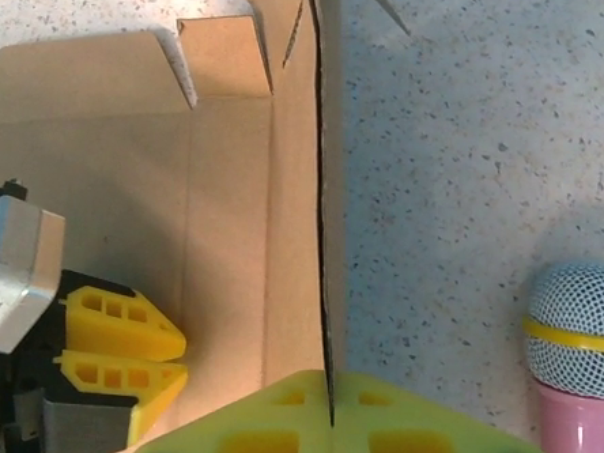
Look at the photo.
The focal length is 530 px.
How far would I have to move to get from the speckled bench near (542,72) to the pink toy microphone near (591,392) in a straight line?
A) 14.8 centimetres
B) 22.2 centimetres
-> A
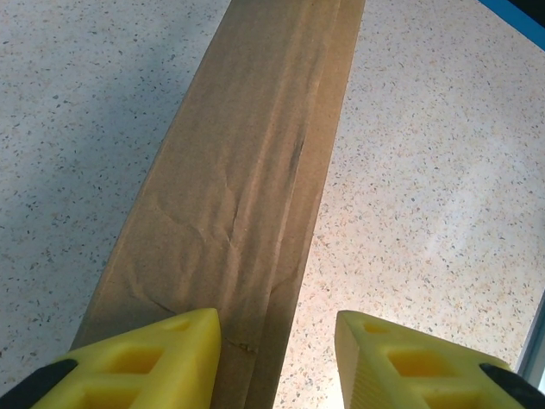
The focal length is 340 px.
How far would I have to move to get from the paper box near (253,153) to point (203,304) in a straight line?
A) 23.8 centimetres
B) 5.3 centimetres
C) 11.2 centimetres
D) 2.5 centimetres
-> B
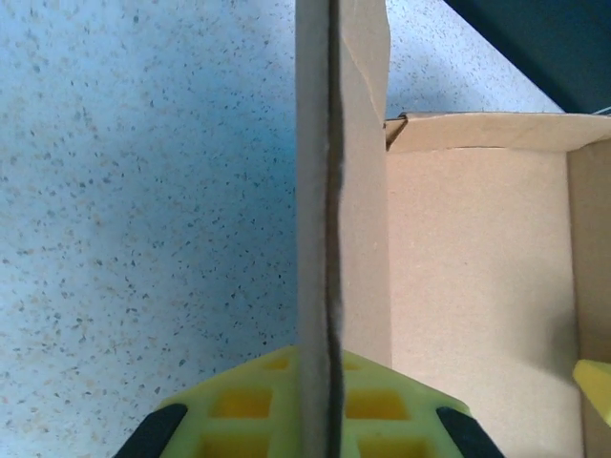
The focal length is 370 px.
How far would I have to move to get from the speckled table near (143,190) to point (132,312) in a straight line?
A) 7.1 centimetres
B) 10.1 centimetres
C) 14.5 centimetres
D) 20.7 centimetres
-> A
